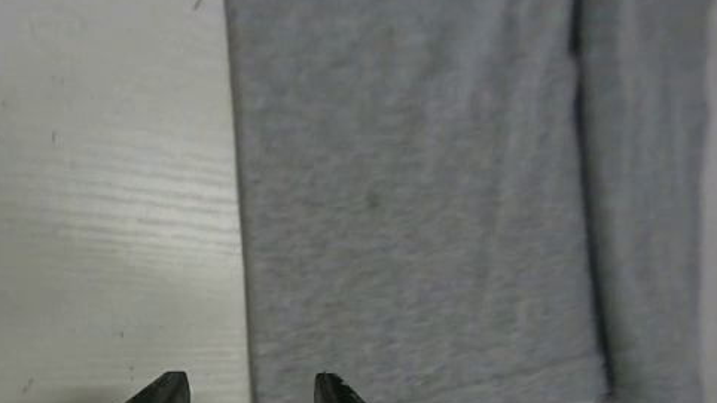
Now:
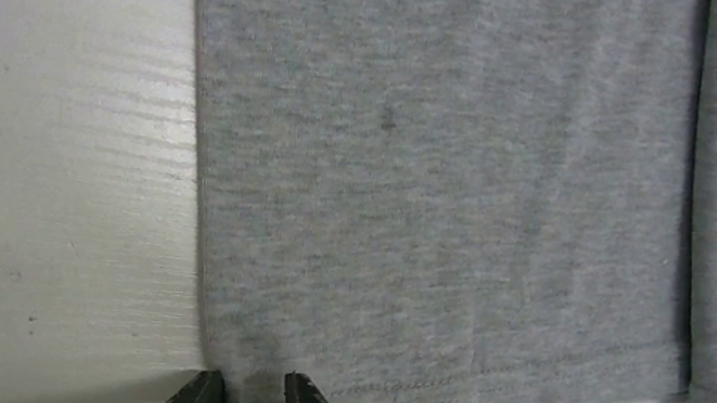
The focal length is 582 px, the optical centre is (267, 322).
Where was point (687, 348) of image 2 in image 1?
[607, 357]
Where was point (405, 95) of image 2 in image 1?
[383, 183]
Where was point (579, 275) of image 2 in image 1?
[521, 307]
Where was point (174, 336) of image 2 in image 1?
[234, 372]
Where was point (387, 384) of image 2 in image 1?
[390, 400]
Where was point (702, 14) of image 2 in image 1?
[577, 113]
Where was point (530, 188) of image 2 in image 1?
[477, 243]
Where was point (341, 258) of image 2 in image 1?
[349, 304]
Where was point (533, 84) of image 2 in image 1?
[470, 168]
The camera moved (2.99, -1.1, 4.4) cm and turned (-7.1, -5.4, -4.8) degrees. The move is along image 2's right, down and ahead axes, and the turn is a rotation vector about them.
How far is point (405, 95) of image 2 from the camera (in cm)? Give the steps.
Match in image 1: (383, 183)
Lens distortion: small
Corrected for the turn = (383, 183) rotated by (7.1, 5.4, 4.8) degrees = (462, 113)
Parallax in x = 462 - 405 = 57 px
Pixels from centre = 462 - 267 = 195 px
Depth = (focal length * move right - pixels from centre * move ahead) / parallax = (582 * 2.99 - 195 * 4.4) / 57 = (1740.18 - 858) / 57 = 882.18 / 57 = 15.5 cm
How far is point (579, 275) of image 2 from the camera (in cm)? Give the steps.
Match in image 1: (521, 307)
Lens distortion: small
Corrected for the turn = (521, 307) rotated by (7.1, 5.4, 4.8) degrees = (595, 257)
Parallax in y = 257 - 275 = -18 px
Pixels from centre = 257 - 322 = -65 px
Depth = (focal length * move down - pixels from centre * move ahead) / parallax = (582 * (-1.1) - (-65) * 4.4) / (-18) = (-640.2 - (-286)) / (-18) = -354.2 / (-18) = 19.7 cm
